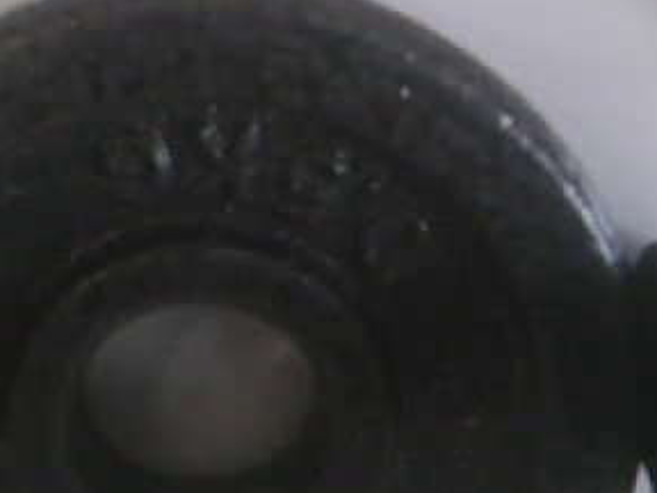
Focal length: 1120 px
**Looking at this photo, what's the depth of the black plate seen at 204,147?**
3.9 in

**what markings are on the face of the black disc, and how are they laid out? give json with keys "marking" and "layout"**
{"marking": "raised lettering", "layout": "curved around the hole"}

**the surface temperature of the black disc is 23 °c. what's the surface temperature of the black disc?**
23 °c

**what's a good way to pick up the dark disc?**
grip it firmly by the rim or through the center hole, since it could be heavy.

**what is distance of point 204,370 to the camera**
4.2 in

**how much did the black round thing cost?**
can't tell from the photo

